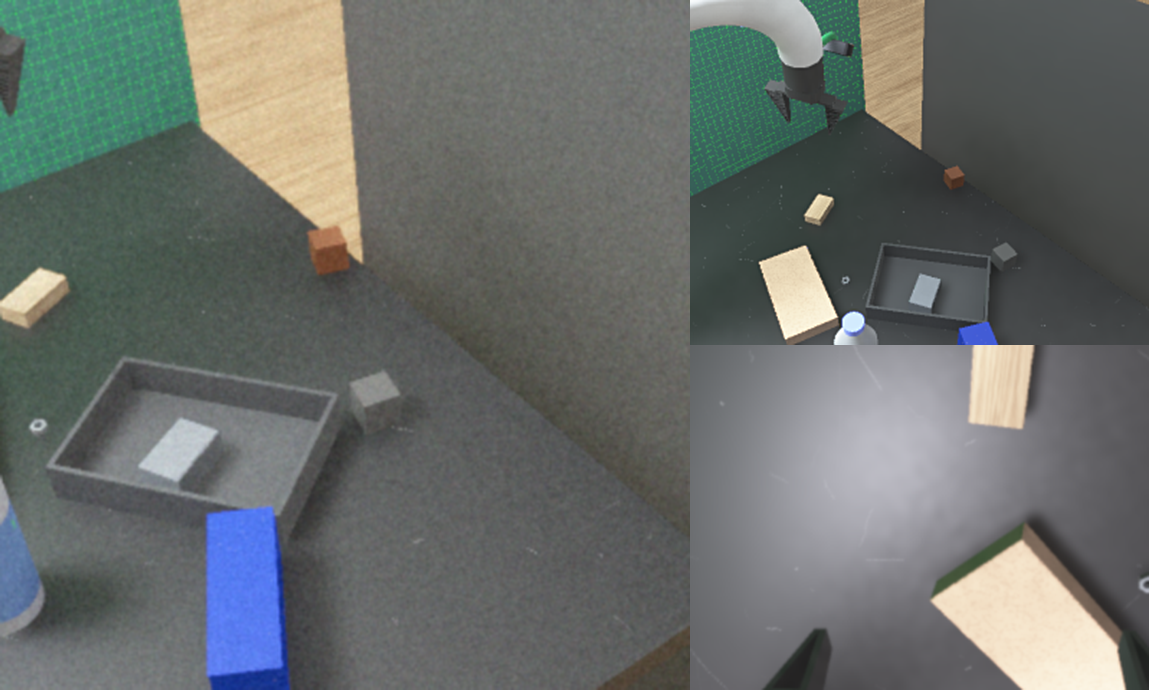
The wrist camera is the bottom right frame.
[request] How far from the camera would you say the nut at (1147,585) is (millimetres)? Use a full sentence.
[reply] The distance from the camera to the nut at (1147,585) is 381 mm.
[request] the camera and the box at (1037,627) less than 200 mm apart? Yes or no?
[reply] no
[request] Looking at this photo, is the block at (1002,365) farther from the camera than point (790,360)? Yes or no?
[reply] no
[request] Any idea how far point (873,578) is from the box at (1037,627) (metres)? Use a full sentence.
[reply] The direct distance between point (873,578) and the box at (1037,627) works out to 0.141 m.
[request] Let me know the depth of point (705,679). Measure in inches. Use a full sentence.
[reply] Point (705,679) is at a depth of 21.8 in.
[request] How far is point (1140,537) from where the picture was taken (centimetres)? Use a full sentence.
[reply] Point (1140,537) appears at a camera distance of 36.7 cm.
